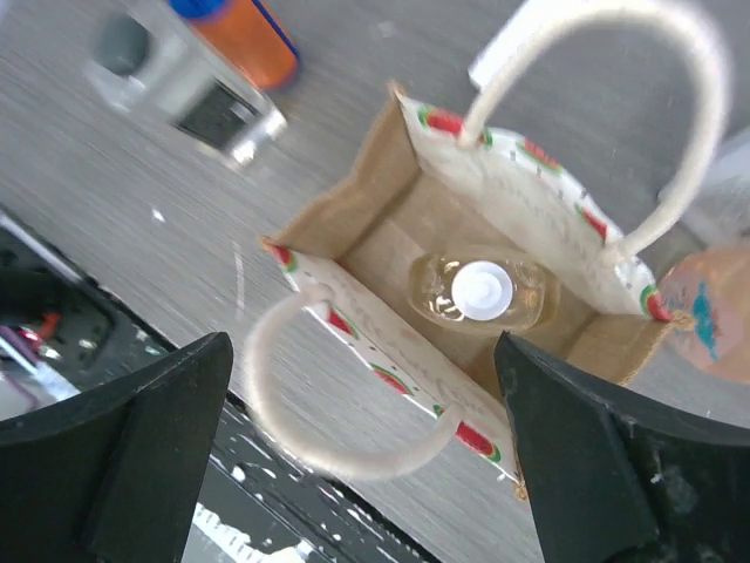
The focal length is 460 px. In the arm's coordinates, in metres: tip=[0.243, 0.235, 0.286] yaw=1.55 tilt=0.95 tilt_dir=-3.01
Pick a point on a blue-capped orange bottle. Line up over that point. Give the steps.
Blue-capped orange bottle: pixel (240, 28)
Going straight down, the gripper lands at: (432, 324)
Offset right in the image ≈ -0.133 m
Offset up in the image ≈ 0.228 m
Image right, in the arm's axes = (cos(yaw), sin(yaw)) = (cos(1.55), sin(1.55)) = (0.021, 1.000)
Image up, in the arm's axes = (-sin(yaw), cos(yaw)) = (-1.000, 0.021)
Move = offset right × image right + offset up × image up = -0.133 × (0.021, 1.000) + 0.228 × (-1.000, 0.021) = (-0.231, -0.128) m
Target = tip + move = (0.243, 0.235) + (-0.231, -0.128) = (0.012, 0.107) m
Length of the move = √((-0.231)² + (-0.128)²) = 0.264 m
Lined up already (within 0.02 m)? 0.264 ≥ 0.02, so no
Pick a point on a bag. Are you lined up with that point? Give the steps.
Bag: pixel (402, 157)
Going straight down, the gripper lands at: (432, 324)
Offset right in the image ≈ -0.013 m
Offset up in the image ≈ 0.125 m
Image right, in the arm's axes = (cos(yaw), sin(yaw)) = (cos(1.55), sin(1.55)) = (0.021, 1.000)
Image up, in the arm's axes = (-sin(yaw), cos(yaw)) = (-1.000, 0.021)
Move = offset right × image right + offset up × image up = -0.013 × (0.021, 1.000) + 0.125 × (-1.000, 0.021) = (-0.125, -0.010) m
Target = tip + move = (0.243, 0.235) + (-0.125, -0.010) = (0.118, 0.225) m
Length of the move = √((-0.125)² + (-0.010)²) = 0.125 m
Lined up (within 0.02 m)? 0.125 ≥ 0.02, so no
